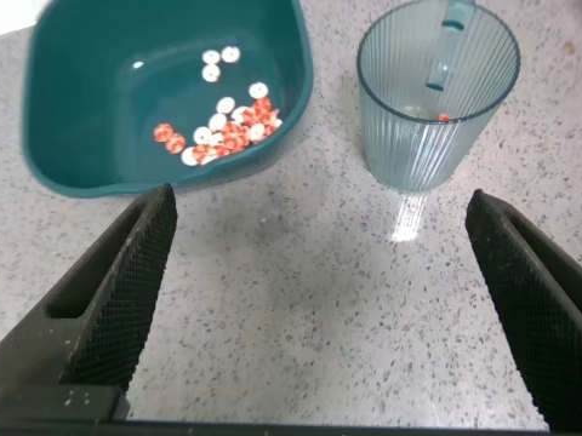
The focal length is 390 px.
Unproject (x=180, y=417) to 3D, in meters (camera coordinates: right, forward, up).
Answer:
(-0.077, 0.270, -0.138)

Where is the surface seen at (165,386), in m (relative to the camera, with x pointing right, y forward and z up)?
(-0.090, 0.278, -0.121)

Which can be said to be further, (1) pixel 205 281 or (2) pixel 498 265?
(1) pixel 205 281

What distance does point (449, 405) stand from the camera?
0.248m

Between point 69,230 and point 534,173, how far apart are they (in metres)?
0.375

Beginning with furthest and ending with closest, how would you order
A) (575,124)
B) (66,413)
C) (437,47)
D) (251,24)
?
(251,24) → (575,124) → (437,47) → (66,413)

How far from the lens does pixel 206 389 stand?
0.897 feet

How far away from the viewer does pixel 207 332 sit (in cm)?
28.7

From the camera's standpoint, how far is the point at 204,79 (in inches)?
14.19

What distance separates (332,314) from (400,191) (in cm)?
10.5

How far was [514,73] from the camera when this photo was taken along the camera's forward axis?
0.199 meters

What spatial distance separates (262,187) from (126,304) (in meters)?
0.238

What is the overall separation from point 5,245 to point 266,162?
0.243 metres

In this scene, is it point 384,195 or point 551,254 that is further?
point 384,195

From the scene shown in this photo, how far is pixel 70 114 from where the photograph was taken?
0.315 metres

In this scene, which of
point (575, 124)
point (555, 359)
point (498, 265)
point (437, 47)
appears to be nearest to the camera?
point (555, 359)

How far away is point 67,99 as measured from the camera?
0.316m

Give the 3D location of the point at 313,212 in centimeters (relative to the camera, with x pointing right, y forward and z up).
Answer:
(1.7, 30.5, 0.4)

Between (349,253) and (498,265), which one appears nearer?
(498,265)

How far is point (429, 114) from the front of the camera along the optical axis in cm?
31.4

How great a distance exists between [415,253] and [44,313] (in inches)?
9.81

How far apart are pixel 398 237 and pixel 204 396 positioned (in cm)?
17.8

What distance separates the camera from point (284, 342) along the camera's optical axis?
27.6cm
